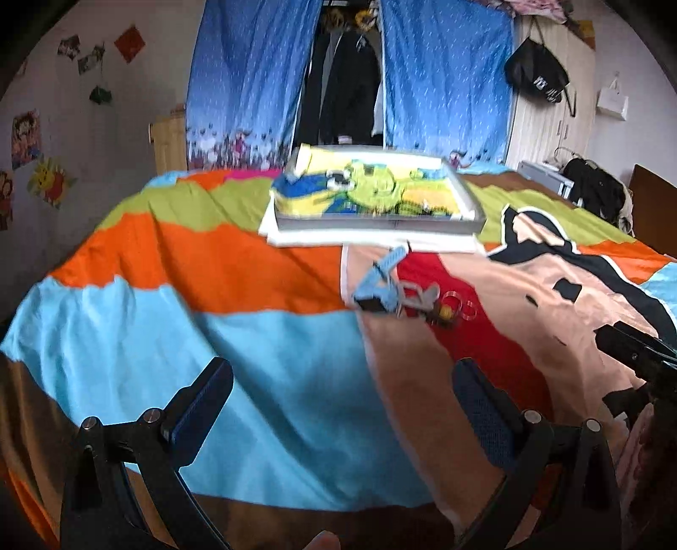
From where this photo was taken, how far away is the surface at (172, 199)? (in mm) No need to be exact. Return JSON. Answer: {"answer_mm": 448}
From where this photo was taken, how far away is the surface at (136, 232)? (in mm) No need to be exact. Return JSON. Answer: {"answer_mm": 334}
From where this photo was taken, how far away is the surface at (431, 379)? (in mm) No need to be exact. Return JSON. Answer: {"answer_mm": 222}
